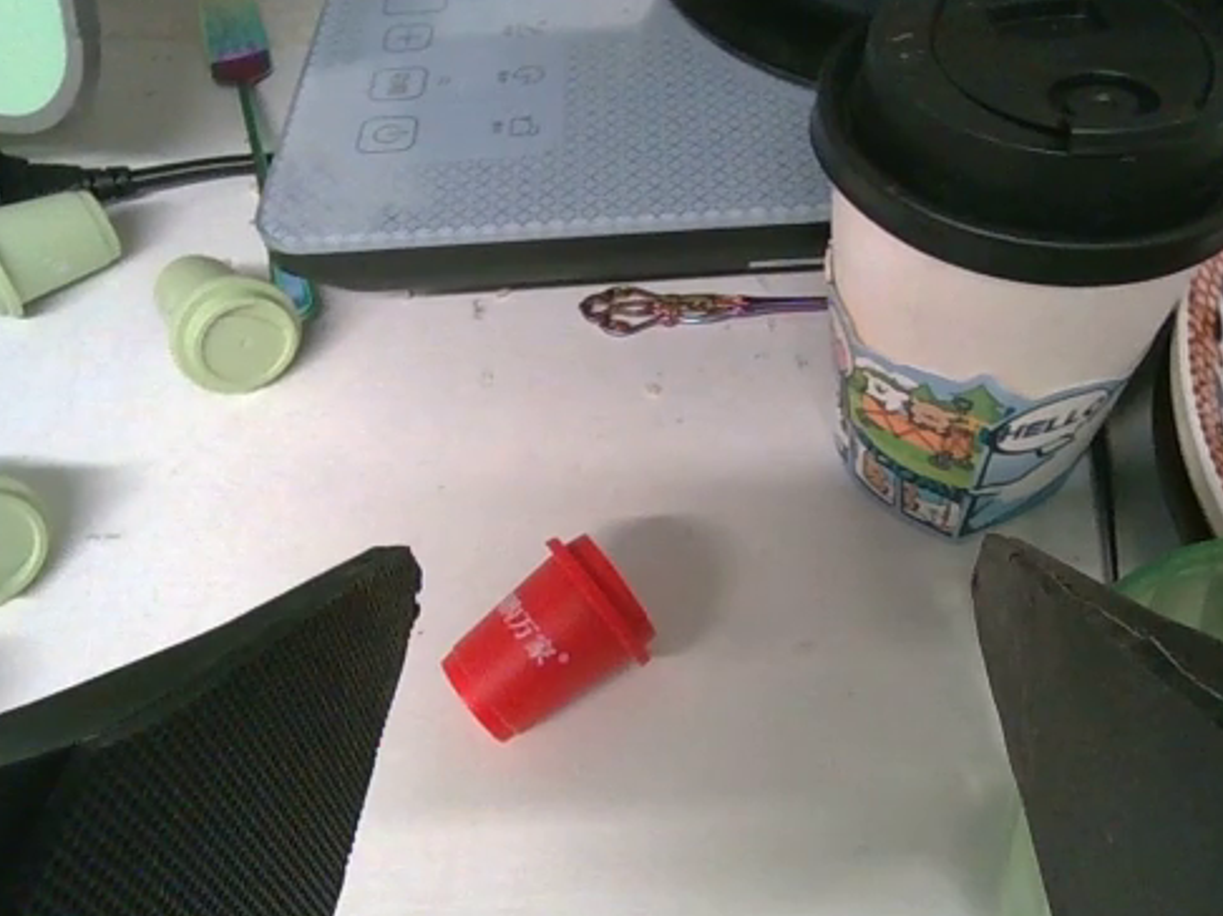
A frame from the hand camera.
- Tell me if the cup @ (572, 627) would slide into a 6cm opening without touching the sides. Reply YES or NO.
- YES
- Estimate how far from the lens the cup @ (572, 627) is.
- roughly 21.9cm
